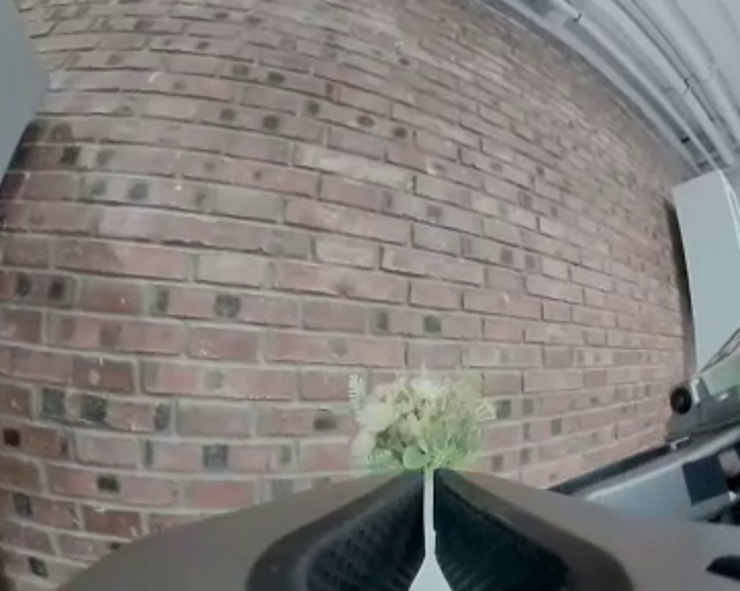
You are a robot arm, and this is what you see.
does the surface at (546, 516) sit further than 10 cm away from the lens
(A) Yes
(B) No
(B)

Compute the depth of the surface at (646, 197) in camera coordinates.
(A) 107.3 cm
(B) 60.8 cm
(A)

If I'm looking through this camera, how far away is the surface at (324, 450)?
(A) 26.4 cm
(B) 94.0 cm
(C) 49.8 cm
(C)

What is the depth value of the surface at (407, 305)?
(A) 59.8 cm
(B) 564.2 cm
(C) 267.0 cm
(D) 126.3 cm
(A)

quick check: the surface at (630, 412) or the surface at (679, 375) closer to cam?
(A) the surface at (679, 375)
(B) the surface at (630, 412)
(B)

